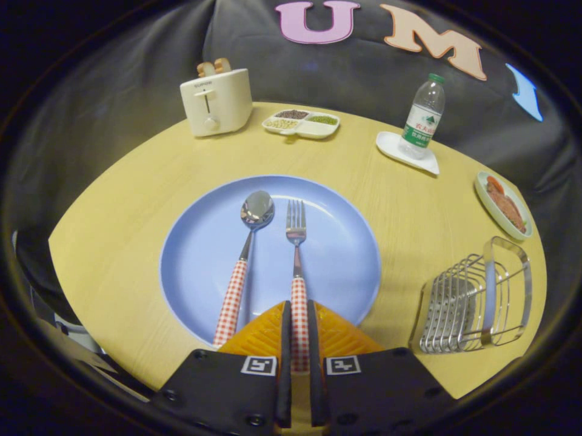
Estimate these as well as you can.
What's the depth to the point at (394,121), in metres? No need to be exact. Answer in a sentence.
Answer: Along the camera's viewing axis, the point at (394,121) is 0.52m out.
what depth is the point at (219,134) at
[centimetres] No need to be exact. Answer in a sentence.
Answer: The range from the camera to the point at (219,134) is 41cm.
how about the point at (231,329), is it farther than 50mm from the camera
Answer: yes
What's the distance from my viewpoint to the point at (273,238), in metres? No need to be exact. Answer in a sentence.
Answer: From where the picture was taken, the point at (273,238) is about 0.21m away.
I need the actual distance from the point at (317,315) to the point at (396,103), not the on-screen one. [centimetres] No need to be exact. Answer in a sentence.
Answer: Measured point to point, the point at (317,315) and the point at (396,103) are 68cm apart.
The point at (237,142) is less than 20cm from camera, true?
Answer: no
